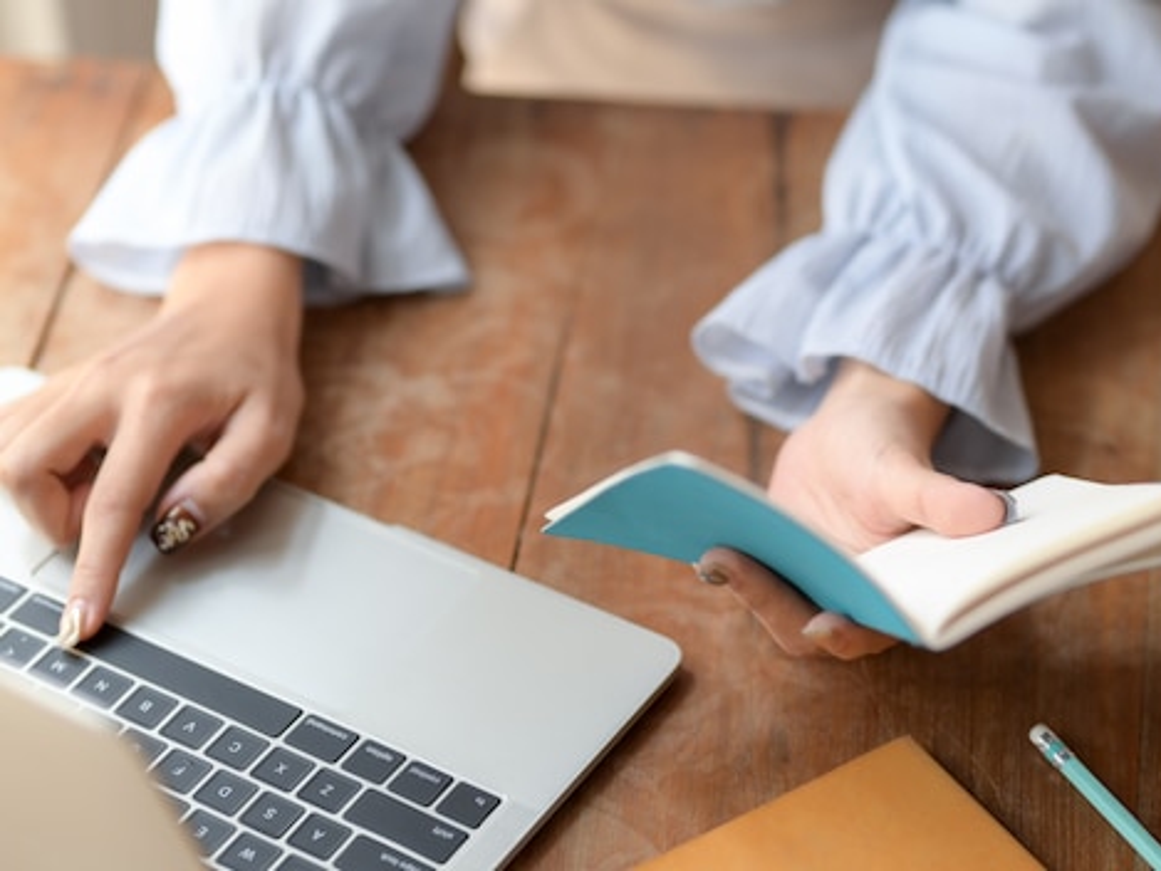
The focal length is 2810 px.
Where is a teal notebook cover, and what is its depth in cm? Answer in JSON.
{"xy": [721, 518], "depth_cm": 99.7}
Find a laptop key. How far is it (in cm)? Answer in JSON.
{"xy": [194, 681], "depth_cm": 106.3}
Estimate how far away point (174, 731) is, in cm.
104.3
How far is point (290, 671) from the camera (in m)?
1.069
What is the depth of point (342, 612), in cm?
109.6
